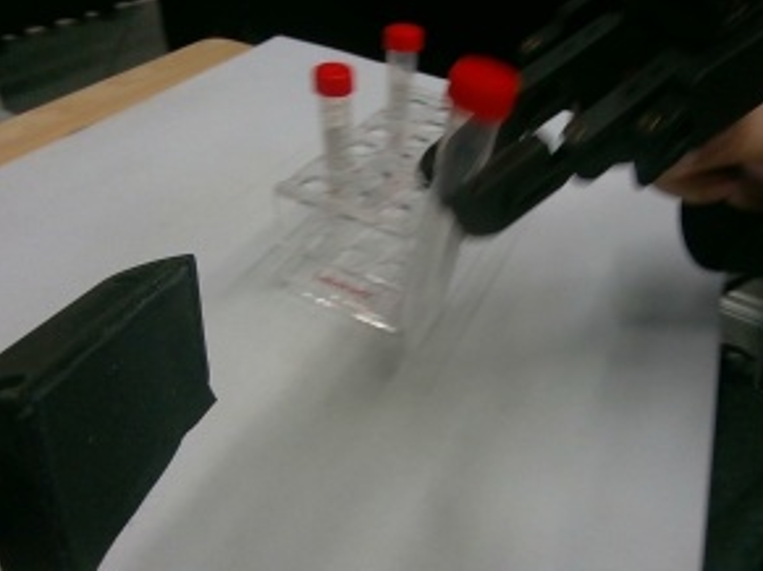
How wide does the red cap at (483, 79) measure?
~2.1 cm
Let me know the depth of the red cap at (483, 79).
~16.9 cm
